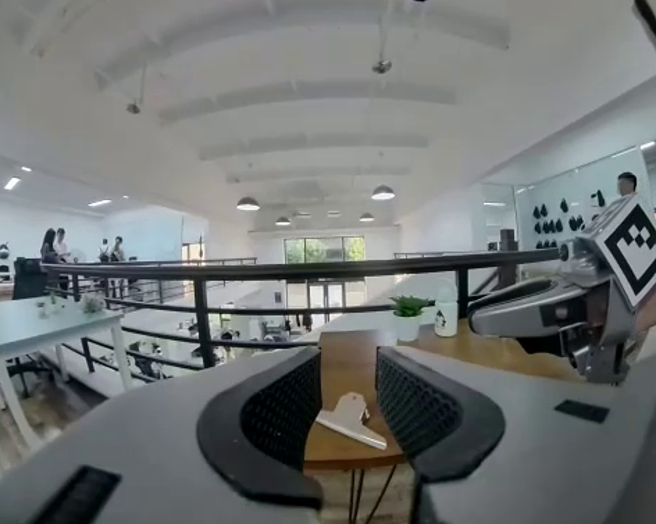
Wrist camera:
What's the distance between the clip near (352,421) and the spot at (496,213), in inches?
199.9 inches
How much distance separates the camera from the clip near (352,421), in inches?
14.0 inches
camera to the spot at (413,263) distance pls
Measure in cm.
99.9 centimeters
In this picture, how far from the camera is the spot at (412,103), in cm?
295.4 centimeters
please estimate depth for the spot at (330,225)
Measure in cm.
659.4 centimeters
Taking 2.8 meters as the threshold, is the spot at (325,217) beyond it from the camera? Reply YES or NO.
YES
